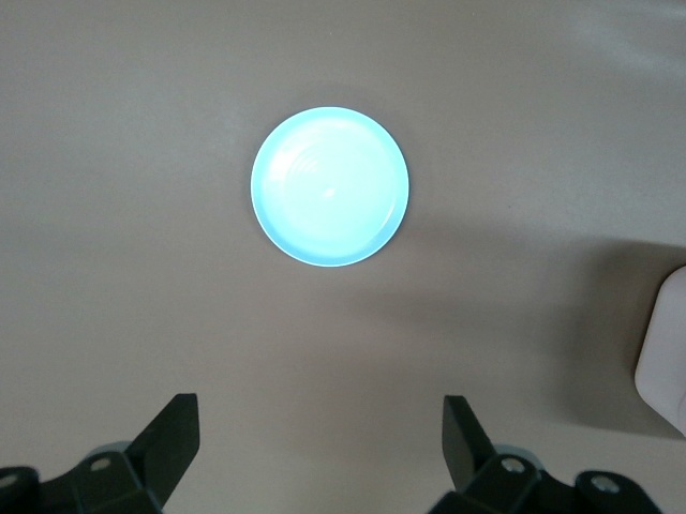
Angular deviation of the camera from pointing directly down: 10°
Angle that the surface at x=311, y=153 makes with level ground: 1°
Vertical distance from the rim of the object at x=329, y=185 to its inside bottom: 1 cm
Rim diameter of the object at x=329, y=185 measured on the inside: 17 cm
